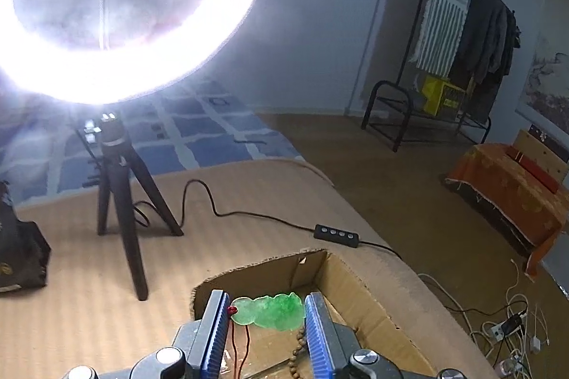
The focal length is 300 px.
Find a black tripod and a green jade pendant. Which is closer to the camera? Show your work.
Black tripod: pixel (125, 220), depth ≈ 28.5 cm
Green jade pendant: pixel (270, 310), depth ≈ 11.8 cm
Comparison: 11.8 < 28.5
Answer: green jade pendant
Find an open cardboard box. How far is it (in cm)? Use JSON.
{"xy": [376, 309], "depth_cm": 28.2}
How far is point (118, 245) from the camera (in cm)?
36.6
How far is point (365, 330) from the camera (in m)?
0.29
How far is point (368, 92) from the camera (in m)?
1.95
